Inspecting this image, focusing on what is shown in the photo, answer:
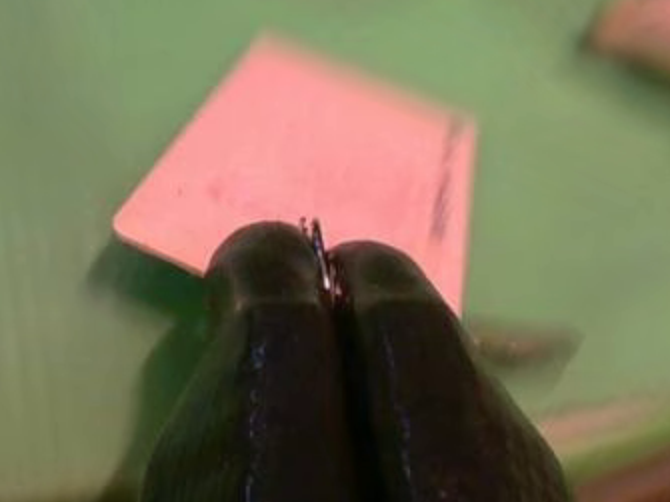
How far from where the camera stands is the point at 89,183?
0.143 metres

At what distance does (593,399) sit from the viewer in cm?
14.9

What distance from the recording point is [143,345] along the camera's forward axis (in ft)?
0.409

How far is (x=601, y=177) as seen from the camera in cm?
19.7

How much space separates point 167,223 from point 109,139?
32mm

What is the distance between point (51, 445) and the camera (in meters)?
0.110

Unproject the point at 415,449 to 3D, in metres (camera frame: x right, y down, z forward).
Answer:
(0.006, 0.015, 0.064)

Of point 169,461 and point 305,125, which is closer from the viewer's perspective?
point 169,461

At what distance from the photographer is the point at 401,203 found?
15.7cm

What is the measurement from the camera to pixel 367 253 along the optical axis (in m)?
0.096

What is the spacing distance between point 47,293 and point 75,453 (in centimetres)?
2.7

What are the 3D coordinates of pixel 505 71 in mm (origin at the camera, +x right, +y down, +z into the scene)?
(45, -48, 218)

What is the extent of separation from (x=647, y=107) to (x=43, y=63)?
0.158 m

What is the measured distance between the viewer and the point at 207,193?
141mm

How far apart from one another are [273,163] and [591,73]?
0.386 ft

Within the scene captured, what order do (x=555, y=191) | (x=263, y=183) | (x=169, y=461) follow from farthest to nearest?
(x=555, y=191)
(x=263, y=183)
(x=169, y=461)

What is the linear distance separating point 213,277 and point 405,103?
0.300ft

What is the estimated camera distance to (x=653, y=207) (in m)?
0.196

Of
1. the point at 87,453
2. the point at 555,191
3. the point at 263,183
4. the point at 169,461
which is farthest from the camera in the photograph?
the point at 555,191

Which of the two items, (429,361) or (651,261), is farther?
(651,261)

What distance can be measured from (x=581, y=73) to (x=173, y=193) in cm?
13.8

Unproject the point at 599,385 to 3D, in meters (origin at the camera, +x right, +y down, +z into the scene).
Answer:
(0.046, 0.024, 0.151)

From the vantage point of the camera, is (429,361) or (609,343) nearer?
(429,361)
